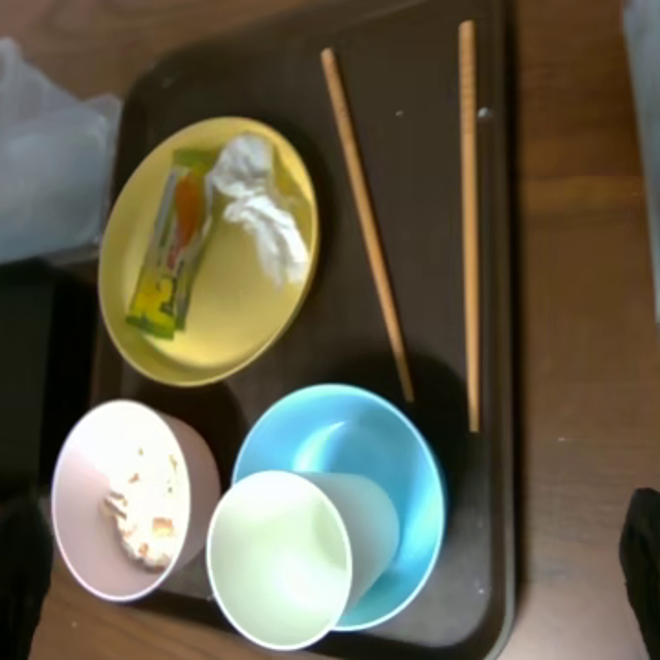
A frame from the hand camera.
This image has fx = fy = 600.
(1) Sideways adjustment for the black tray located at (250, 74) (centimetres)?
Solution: About 5.6 cm left, I think.
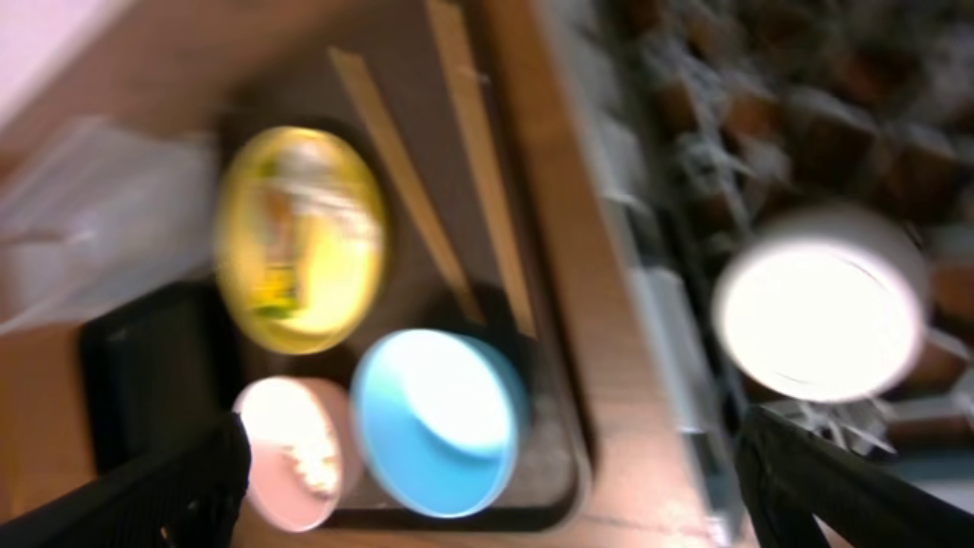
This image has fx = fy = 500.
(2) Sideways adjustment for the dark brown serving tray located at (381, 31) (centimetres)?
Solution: About 7.8 cm left, I think.
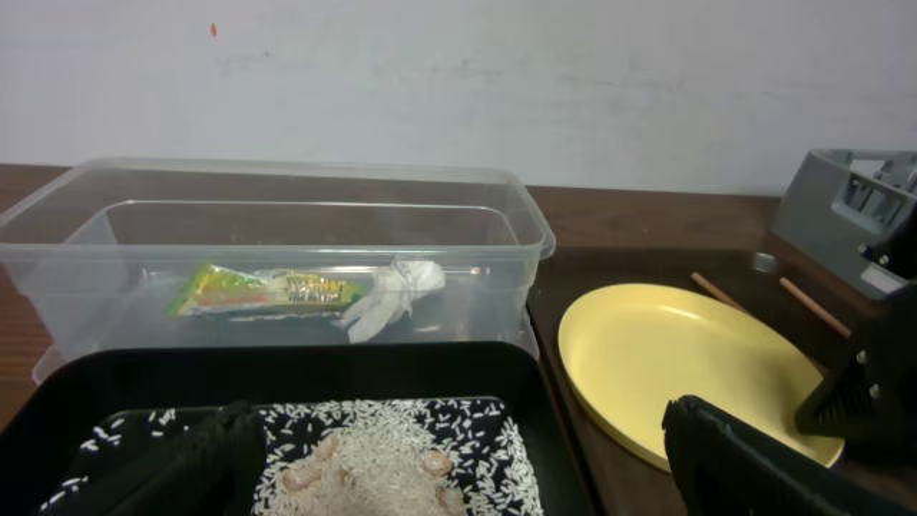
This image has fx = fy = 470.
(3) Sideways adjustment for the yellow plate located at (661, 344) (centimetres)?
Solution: About 15.5 cm right, I think.
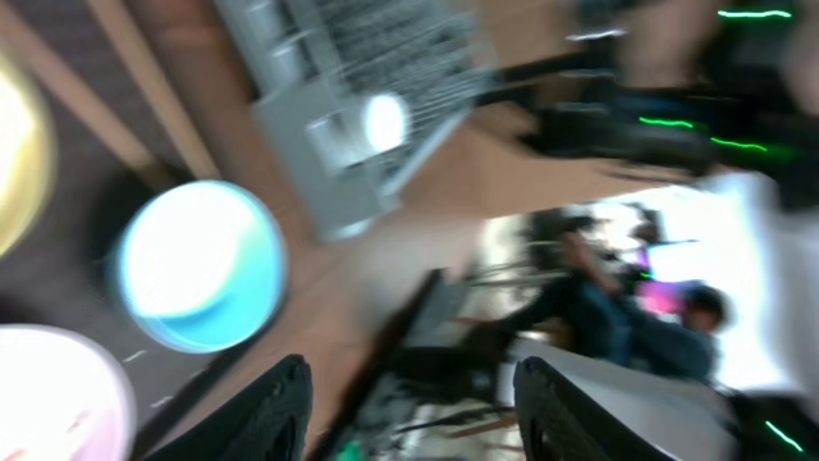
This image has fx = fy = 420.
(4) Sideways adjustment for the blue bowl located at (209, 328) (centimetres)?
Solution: About 15.6 cm left, I think.
